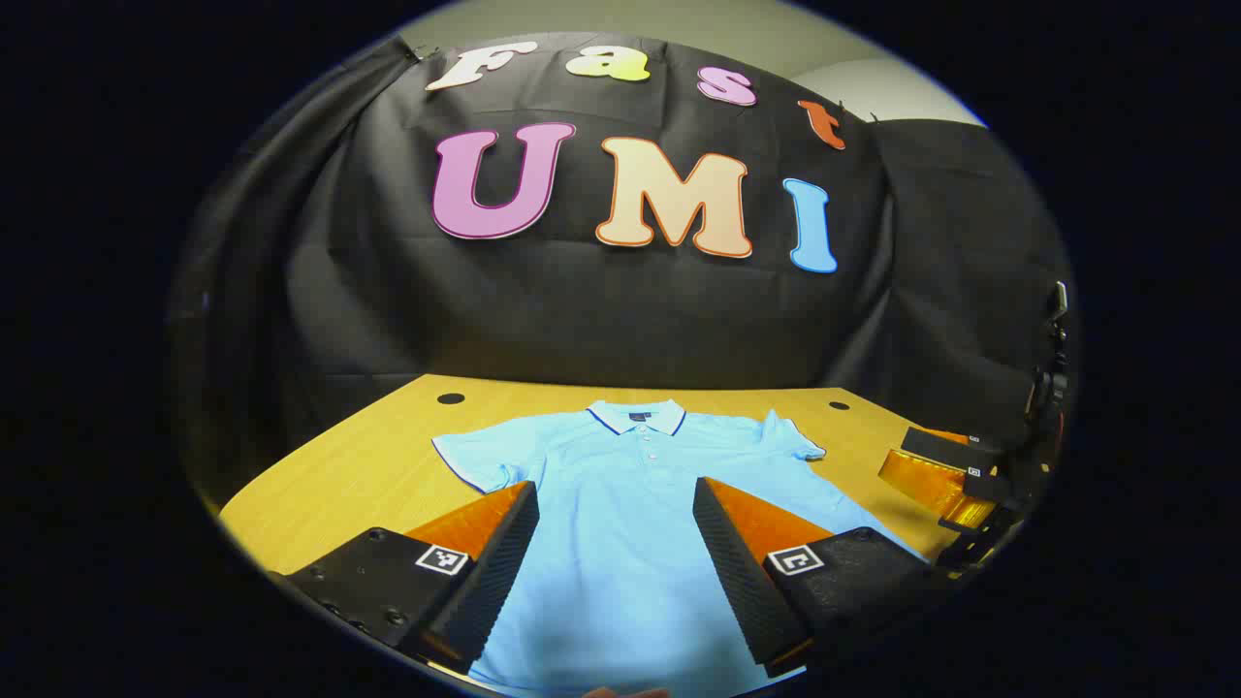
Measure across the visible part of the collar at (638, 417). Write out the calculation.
Physical span ≈ 14.0 cm
Edge pixels: (595, 417), (684, 417)
Apparent span = 684 - 595 = 89 px
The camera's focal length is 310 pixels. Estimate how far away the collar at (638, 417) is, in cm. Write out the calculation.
Distance from the camera = focal length * physical span / apparent span = 310 * 14.0 / 89 = 48.8 cm
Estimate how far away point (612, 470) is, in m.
0.330
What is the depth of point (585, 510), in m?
0.254
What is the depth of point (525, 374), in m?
0.622
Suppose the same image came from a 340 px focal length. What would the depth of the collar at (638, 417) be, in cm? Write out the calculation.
Distance from the camera = focal length * physical span / apparent span = 340 * 14.0 / 89 = 53.5 cm
